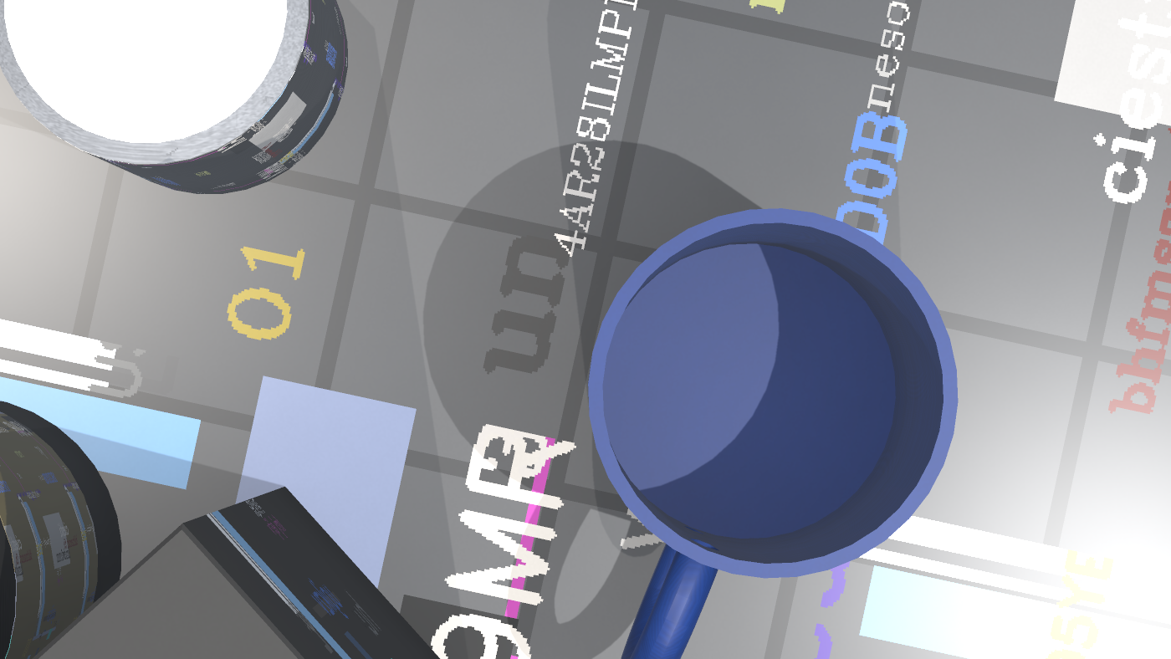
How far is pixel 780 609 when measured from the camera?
811 millimetres

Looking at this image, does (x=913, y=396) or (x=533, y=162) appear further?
(x=533, y=162)

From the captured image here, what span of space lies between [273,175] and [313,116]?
36 millimetres

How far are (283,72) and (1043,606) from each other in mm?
240

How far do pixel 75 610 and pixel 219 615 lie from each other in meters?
0.148

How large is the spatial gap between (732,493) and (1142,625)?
4.07 inches

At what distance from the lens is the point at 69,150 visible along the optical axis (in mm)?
813

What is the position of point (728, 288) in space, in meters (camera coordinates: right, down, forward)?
(0.034, -0.010, 0.808)

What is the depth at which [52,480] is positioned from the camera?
74.1cm

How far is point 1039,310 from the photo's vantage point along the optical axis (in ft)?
2.664

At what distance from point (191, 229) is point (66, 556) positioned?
114 millimetres

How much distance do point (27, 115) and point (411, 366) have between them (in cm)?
11.0

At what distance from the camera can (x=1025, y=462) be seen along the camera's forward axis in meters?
0.812

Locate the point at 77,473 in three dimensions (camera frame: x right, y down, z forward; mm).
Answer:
(-117, 33, 780)

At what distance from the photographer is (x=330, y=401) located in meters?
0.812

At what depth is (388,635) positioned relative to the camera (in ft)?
2.470

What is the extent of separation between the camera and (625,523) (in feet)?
2.662

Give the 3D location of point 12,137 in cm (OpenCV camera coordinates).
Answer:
(-13.8, -4.6, 81.3)

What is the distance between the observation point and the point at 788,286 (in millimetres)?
808

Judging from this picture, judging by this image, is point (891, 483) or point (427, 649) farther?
point (427, 649)

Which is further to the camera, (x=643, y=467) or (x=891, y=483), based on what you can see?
(x=643, y=467)
